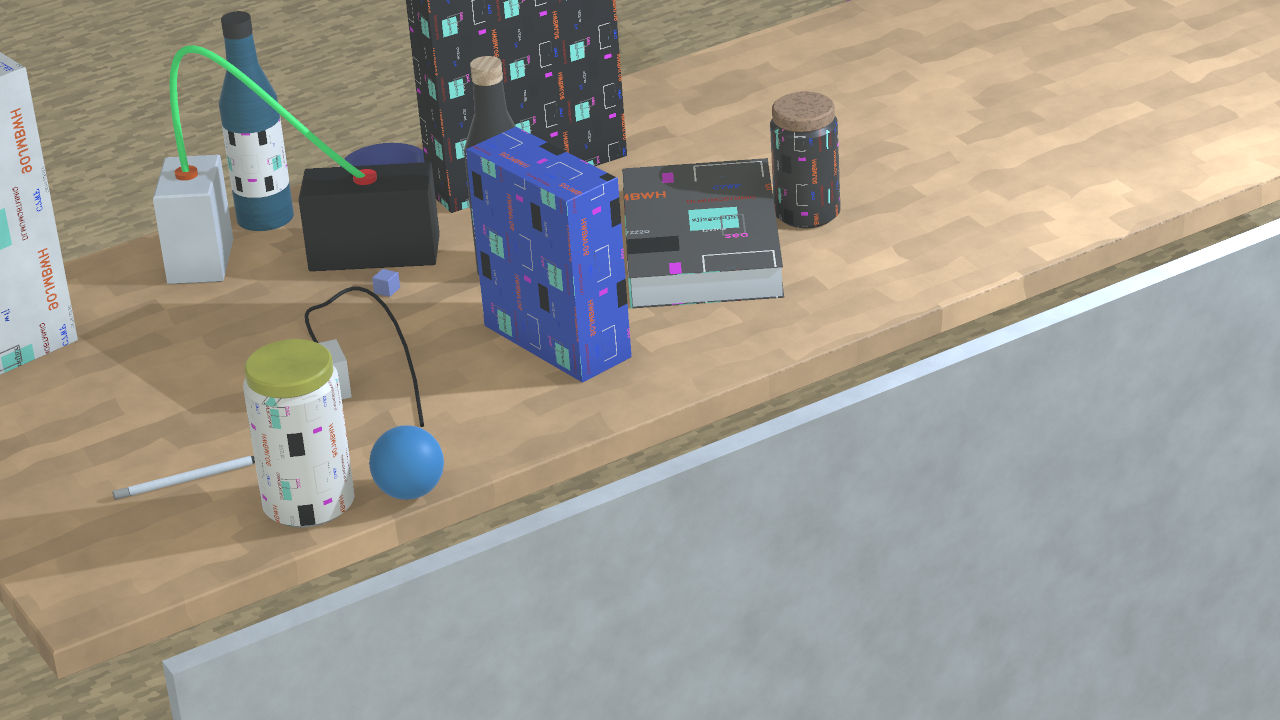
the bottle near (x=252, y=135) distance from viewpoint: 3.1 m
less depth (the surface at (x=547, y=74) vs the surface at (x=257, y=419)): The surface at (x=257, y=419)
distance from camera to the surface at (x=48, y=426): 2.9 m
